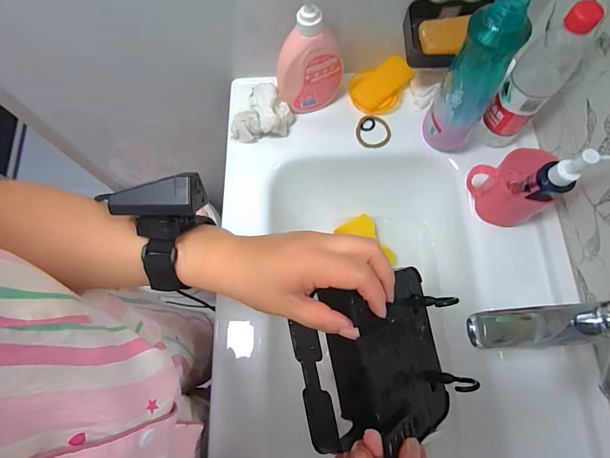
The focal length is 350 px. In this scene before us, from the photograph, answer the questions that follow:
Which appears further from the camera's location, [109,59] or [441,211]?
[109,59]

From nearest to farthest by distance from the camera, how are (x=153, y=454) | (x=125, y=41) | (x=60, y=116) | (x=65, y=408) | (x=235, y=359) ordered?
(x=65, y=408) < (x=153, y=454) < (x=235, y=359) < (x=125, y=41) < (x=60, y=116)

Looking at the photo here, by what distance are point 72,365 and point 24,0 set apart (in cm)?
61.7

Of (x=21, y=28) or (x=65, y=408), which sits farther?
(x=21, y=28)

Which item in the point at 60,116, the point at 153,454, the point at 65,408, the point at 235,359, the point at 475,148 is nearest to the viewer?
the point at 65,408

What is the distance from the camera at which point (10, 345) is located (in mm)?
214

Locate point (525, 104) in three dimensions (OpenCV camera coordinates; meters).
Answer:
(0.297, -0.167, 0.472)

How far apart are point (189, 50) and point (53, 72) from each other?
0.849ft

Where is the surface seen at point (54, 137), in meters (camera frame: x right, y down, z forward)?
(-0.554, -0.202, 0.775)

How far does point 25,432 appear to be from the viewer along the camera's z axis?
0.216 m

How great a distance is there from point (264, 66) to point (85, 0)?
30.7 cm

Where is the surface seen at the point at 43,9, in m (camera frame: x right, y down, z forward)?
(-0.426, -0.357, 0.572)

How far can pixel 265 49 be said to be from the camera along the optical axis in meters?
0.670

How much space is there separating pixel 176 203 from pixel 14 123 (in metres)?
0.725

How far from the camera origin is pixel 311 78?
54.3cm

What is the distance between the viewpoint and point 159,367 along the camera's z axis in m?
0.315

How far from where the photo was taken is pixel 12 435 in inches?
8.27

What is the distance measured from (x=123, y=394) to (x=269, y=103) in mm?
450

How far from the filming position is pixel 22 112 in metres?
0.713

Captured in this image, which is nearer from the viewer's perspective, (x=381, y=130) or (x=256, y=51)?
(x=381, y=130)

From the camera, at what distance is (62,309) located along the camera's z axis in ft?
0.830

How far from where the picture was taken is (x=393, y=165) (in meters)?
0.607

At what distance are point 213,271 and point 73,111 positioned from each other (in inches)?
26.55
